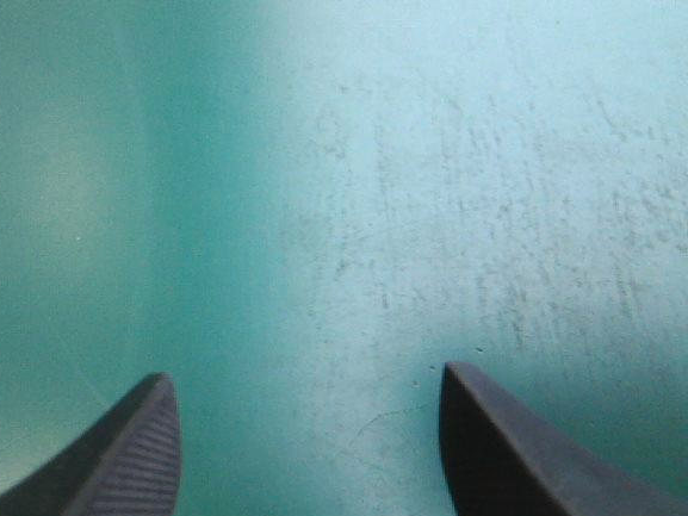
Seen from the wrist camera, the teal-green cover located at (499, 179) is offset from the fingertips by 128 millimetres right.
Measured along the approach axis, the fingertips are short of the teal-green cover located at (499, 179) by 272 millimetres.
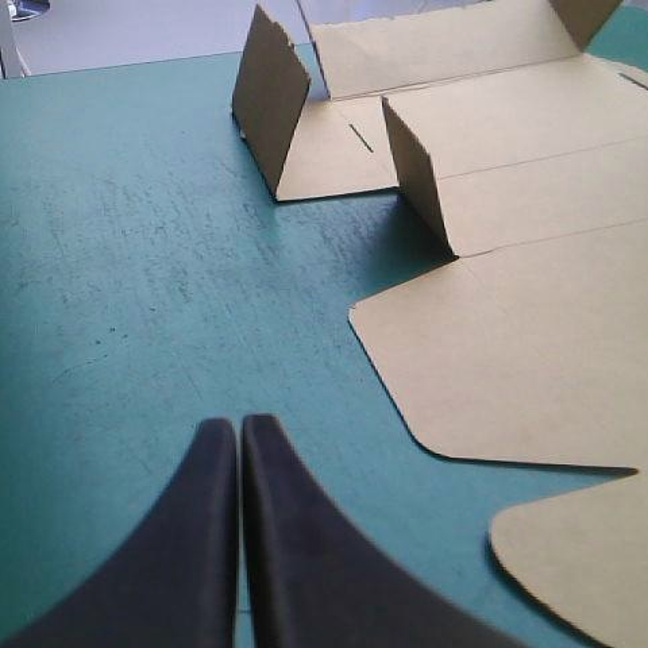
Seen from the wrist camera, the box located at (533, 326) is offset from the fingertips by 188 millimetres right.
Measured along the approach axis, the fingertips are short of the box located at (533, 326) by 279 millimetres.
